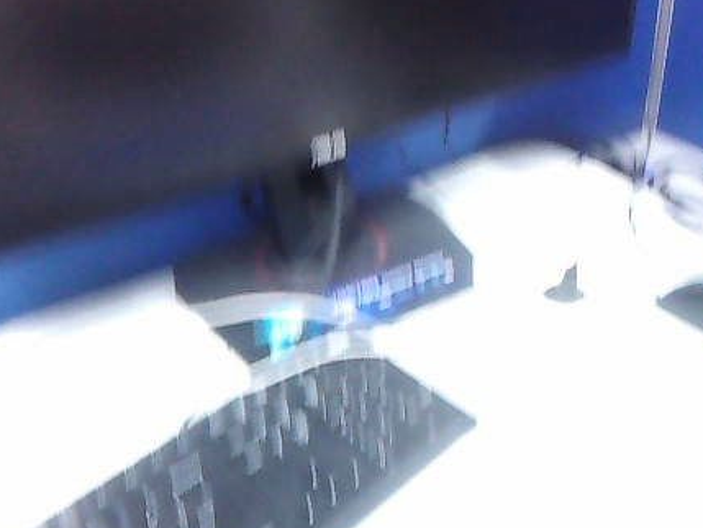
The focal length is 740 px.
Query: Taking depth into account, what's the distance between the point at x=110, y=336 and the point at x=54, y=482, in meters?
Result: Approx. 0.167 m
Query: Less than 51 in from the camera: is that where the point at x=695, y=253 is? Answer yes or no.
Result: Yes
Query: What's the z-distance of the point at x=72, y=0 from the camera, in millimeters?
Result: Approx. 463 mm
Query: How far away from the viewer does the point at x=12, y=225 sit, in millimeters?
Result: Approx. 509 mm
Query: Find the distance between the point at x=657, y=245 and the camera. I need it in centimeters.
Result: Approx. 65.8 cm
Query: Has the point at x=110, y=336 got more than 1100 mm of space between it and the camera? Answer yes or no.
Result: No
